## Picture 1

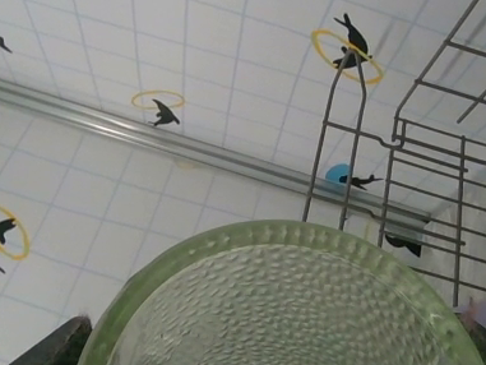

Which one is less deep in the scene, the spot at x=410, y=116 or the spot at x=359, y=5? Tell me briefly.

the spot at x=359, y=5

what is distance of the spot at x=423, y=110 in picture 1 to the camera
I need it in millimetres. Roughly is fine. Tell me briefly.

643mm or so.

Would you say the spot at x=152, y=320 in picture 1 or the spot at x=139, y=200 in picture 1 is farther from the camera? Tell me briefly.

Farther: the spot at x=139, y=200 in picture 1

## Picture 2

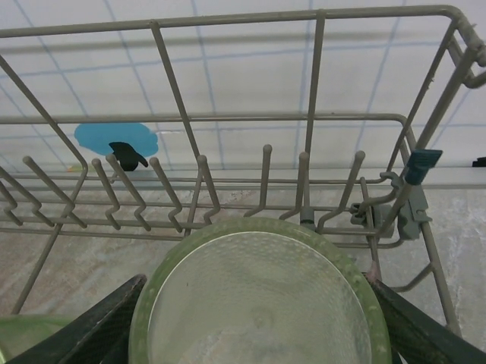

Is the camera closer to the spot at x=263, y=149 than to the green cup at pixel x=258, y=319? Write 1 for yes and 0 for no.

0

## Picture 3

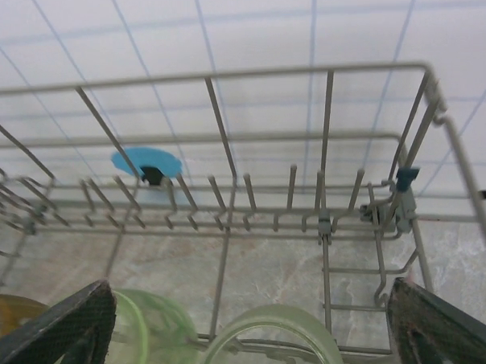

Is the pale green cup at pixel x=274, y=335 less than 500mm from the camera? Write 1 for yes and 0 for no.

1

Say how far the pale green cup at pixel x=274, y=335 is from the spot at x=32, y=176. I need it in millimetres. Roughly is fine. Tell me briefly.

It comes to 386mm.

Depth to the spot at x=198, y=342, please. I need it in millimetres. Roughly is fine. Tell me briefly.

I'd say 241mm.

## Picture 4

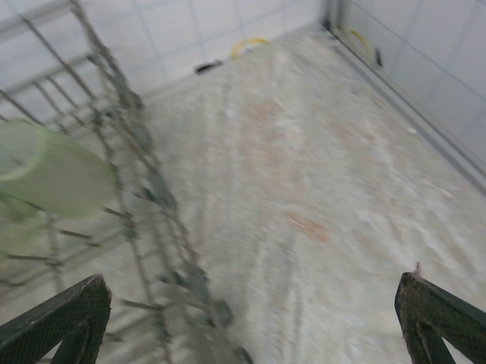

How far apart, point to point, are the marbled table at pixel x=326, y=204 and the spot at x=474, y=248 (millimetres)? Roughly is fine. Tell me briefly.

It comes to 151mm.

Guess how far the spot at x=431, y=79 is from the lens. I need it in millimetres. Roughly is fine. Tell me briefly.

Roughly 410mm.

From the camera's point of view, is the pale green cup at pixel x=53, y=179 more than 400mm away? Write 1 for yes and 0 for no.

0

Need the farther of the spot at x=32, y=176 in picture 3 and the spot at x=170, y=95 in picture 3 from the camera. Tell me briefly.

It would be the spot at x=32, y=176 in picture 3.

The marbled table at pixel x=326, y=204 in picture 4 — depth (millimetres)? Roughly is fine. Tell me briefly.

About 345mm.

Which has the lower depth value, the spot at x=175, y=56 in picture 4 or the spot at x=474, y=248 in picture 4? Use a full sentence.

It looks like the spot at x=474, y=248 in picture 4 is nearer.

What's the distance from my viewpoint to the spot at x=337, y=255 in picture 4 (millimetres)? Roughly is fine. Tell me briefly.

Somewhere near 316mm.

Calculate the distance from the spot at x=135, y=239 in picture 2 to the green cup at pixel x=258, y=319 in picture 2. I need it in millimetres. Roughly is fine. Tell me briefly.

It comes to 203mm.

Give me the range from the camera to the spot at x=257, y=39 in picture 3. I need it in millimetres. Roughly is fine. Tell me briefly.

Around 233mm.

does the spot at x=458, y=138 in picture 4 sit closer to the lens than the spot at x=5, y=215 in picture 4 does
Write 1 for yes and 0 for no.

0

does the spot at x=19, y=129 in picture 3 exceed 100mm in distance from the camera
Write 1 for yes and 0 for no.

1

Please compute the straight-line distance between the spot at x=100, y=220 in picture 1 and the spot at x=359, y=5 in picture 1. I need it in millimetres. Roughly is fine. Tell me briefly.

Close to 546mm.

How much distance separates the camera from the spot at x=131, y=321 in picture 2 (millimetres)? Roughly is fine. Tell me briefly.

The camera is 78mm from the spot at x=131, y=321 in picture 2.

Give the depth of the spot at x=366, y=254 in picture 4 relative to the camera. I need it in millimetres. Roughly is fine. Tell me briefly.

It's about 312mm away.

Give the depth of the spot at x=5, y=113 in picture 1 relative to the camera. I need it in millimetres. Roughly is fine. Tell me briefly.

I'd say 897mm.

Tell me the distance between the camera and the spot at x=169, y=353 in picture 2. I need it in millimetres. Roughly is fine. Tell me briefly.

I'd estimate 82mm.

